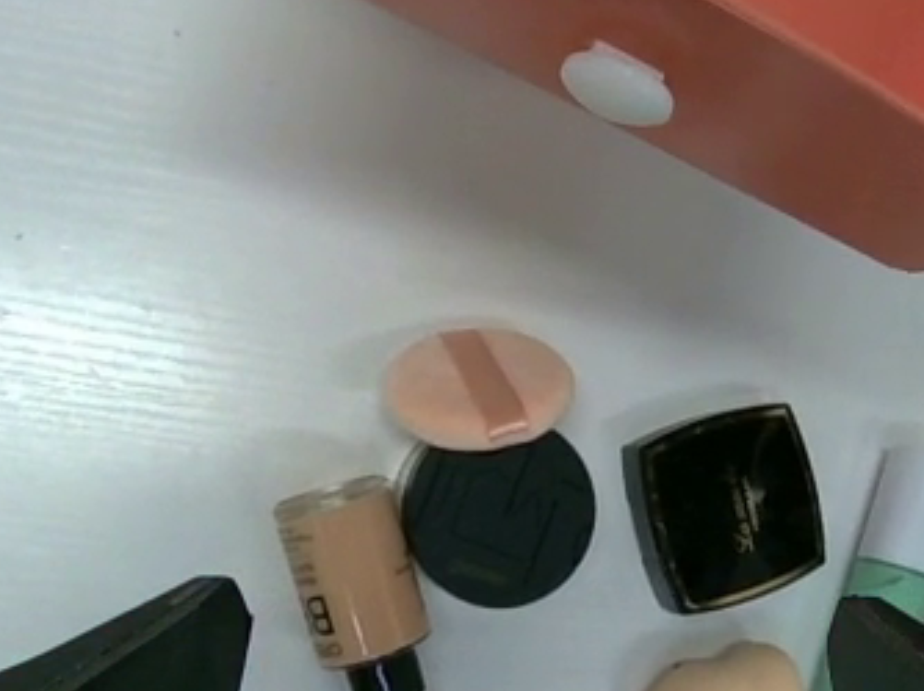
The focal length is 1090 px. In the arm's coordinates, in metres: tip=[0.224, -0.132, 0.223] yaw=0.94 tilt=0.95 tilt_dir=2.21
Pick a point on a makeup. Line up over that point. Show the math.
Makeup: at (358, 587)
Going straight down, the gripper lands at: (321, 545)
Gap right in the image ≈ 0.010 m
Gap up in the image ≈ -0.012 m
Image right, in the arm's axes = (cos(yaw), sin(yaw)) = (cos(0.94), sin(0.94)) = (0.590, 0.808)
Image up, in the arm's axes = (-sin(yaw), cos(yaw)) = (-0.808, 0.590)
Move = gap right × image right + gap up × image up = 0.010 × (0.590, 0.808) + (-0.012) × (-0.808, 0.590) = (0.016, 0.001) m
Goal = tip + move = (0.224, -0.132) + (0.016, 0.001) = (0.240, -0.131) m
Length of the move = √(0.016² + 0.001²) = 0.016 m
Lined up before the move (within 0.02 m)? 0.016 < 0.02, so yes
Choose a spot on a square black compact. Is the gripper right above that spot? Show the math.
Square black compact: at (726, 507)
Going straight down, the gripper lands at: (321, 545)
Gap right in the image ≈ 0.141 m
Gap up in the image ≈ 0.011 m
Image right, in the arm's axes = (cos(yaw), sin(yaw)) = (cos(0.94), sin(0.94)) = (0.590, 0.808)
Image up, in the arm's axes = (-sin(yaw), cos(yaw)) = (-0.808, 0.590)
Move = gap right × image right + gap up × image up = 0.141 × (0.590, 0.808) + 0.011 × (-0.808, 0.590) = (0.074, 0.120) m
Goal = tip + move = (0.224, -0.132) + (0.074, 0.120) = (0.298, -0.012) m
Length of the move = √(0.074² + 0.120²) = 0.141 m
Lined up (within 0.02 m)? 0.141 ≥ 0.02, so no
